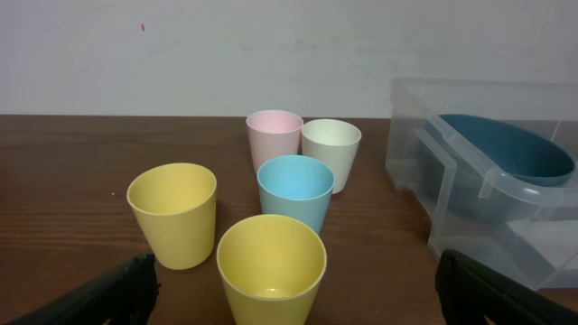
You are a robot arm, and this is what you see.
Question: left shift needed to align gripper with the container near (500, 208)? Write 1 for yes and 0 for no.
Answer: 0

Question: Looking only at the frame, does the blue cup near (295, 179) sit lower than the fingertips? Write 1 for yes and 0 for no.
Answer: 0

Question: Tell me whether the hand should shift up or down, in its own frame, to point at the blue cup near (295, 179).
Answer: down

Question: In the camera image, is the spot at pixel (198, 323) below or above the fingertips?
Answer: below

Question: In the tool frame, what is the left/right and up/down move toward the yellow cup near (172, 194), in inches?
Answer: 4.7 inches to the left and 3.3 inches down

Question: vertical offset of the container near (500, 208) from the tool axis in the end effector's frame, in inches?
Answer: 2.6 inches down

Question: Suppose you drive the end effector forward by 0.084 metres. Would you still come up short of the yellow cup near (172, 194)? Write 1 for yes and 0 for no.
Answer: 1

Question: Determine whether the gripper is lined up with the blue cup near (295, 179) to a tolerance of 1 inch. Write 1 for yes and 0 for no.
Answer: 0

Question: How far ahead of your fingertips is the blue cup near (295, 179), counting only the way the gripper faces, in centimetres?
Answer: 21.1 centimetres

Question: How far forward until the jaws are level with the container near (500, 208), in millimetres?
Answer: 128 millimetres

